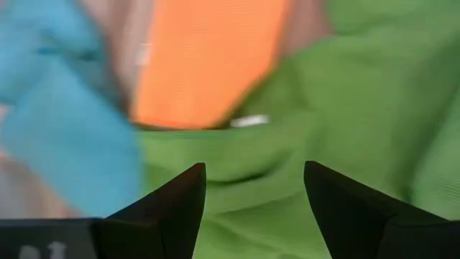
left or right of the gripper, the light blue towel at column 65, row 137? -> left
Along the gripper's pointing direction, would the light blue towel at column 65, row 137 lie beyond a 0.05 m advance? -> yes
